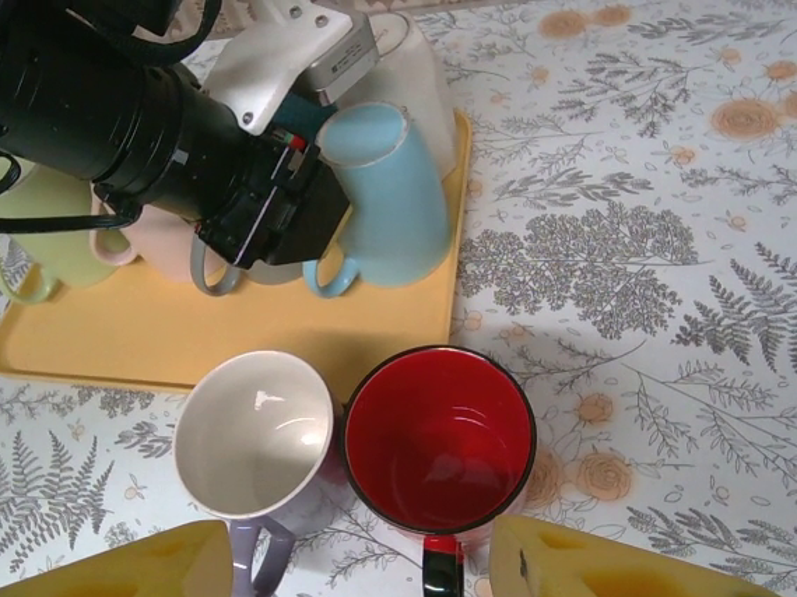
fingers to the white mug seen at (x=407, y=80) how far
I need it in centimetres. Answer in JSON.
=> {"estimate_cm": 32.6}
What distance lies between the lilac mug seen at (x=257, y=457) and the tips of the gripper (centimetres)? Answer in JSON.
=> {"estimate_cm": 24.9}
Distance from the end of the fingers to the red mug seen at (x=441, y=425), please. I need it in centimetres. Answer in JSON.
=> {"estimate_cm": 23.9}
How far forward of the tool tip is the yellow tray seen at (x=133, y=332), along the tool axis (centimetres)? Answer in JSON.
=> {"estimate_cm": 32.5}
